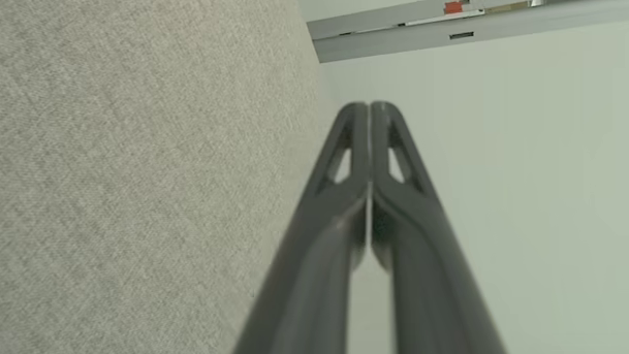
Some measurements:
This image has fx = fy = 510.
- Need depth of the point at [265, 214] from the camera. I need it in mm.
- Roughly 317 millimetres from the viewpoint.
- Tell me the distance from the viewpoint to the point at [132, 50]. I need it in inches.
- About 8.5 inches.
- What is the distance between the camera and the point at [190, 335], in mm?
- It's roughly 248 millimetres from the lens.
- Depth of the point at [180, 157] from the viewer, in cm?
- Close to 24.4 centimetres.
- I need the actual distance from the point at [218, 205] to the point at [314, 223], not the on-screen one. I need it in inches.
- ~8.0 inches
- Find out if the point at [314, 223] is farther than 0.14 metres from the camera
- no
